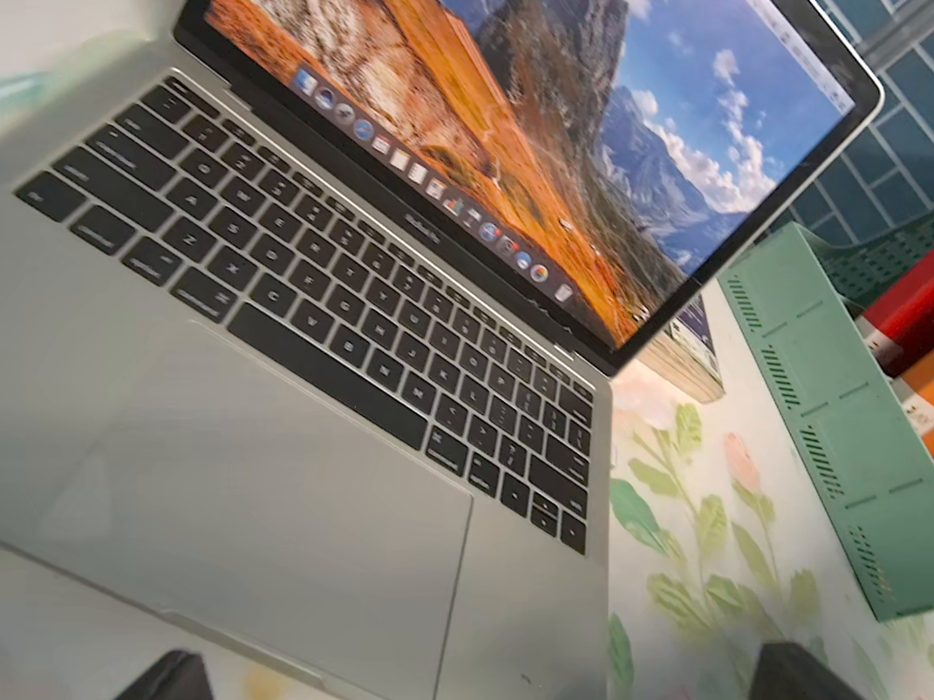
Right now, the laptop located at (x=235, y=343) is 6.8 inches from the gripper tips.
